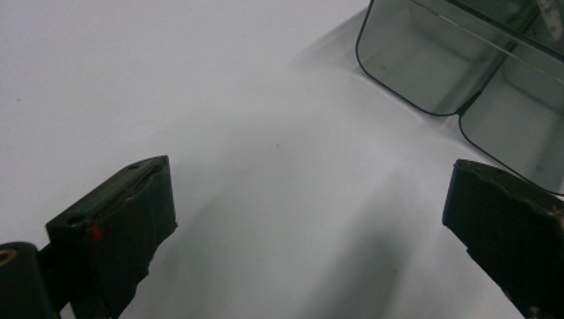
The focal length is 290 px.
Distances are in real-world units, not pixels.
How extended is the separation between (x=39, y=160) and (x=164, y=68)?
65 millimetres

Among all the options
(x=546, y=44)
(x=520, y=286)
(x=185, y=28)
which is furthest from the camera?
(x=546, y=44)

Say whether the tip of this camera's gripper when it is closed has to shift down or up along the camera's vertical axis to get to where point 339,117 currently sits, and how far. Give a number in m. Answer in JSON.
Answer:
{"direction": "up", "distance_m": 0.026}

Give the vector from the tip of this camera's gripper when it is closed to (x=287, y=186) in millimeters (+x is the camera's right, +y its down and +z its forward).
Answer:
(-8, 4, 1)

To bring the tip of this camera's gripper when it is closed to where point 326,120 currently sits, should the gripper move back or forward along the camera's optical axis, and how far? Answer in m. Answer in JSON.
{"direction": "forward", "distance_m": 0.021}

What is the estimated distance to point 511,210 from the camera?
0.067m

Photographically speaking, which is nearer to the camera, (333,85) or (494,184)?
(494,184)

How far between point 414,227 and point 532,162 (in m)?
0.073

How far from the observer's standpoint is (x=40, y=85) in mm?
126

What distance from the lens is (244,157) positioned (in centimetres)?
11.8

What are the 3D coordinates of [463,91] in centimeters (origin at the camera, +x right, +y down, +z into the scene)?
(9.7, -3.6, 15.2)

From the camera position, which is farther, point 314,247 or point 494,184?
point 314,247

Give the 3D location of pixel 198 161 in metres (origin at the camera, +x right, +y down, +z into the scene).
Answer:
(-0.033, 0.001, 0.115)

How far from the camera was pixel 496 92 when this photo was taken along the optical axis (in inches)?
6.09

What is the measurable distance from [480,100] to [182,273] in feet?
0.534

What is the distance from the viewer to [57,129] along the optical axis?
0.116m

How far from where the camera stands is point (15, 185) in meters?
0.103

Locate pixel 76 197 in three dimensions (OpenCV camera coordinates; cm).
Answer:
(-7.3, 1.4, 10.2)

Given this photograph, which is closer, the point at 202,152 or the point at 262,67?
the point at 202,152

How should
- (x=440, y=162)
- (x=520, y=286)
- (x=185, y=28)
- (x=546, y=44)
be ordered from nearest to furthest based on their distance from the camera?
(x=520, y=286)
(x=440, y=162)
(x=185, y=28)
(x=546, y=44)

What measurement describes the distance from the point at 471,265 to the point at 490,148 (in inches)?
2.36

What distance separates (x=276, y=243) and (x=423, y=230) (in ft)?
0.187

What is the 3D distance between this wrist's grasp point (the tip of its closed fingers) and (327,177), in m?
0.010

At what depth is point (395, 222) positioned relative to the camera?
0.110 metres

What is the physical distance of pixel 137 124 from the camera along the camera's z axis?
121mm

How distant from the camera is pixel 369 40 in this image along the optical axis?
0.163 metres

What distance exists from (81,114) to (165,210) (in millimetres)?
72
